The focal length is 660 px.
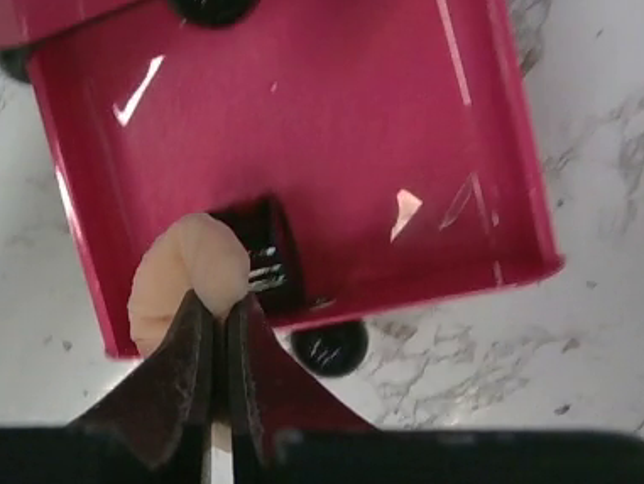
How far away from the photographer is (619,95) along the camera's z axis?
0.316 meters

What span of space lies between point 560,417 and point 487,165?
0.438 feet

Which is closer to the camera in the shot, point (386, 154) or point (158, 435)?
point (158, 435)

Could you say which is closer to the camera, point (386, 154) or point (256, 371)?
point (256, 371)

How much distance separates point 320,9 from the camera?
10.08 inches

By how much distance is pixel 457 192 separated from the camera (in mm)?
268

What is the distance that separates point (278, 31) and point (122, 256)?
111mm

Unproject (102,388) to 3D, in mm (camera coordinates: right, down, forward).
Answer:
(-119, 79, 348)

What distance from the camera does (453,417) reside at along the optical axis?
1.078 feet

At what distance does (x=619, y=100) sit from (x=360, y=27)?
0.440 feet

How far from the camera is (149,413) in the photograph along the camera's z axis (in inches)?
3.20

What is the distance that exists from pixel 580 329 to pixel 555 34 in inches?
5.35

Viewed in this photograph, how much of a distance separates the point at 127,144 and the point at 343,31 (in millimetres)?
99

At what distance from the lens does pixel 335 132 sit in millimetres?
266

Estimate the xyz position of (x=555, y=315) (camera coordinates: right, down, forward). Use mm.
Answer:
(106, 33, 322)

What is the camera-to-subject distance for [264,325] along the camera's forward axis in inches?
4.81

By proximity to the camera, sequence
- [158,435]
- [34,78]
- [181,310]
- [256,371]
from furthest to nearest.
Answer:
[34,78] > [181,310] > [256,371] > [158,435]

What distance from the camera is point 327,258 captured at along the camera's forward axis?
0.275 meters

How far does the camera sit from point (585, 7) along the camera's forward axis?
0.316 metres

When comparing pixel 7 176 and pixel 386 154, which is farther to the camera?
pixel 7 176

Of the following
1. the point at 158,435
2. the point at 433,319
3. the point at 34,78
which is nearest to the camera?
the point at 158,435

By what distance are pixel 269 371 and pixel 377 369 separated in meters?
0.239

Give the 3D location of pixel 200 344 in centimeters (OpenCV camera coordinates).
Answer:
(-2.1, 1.7, 11.1)
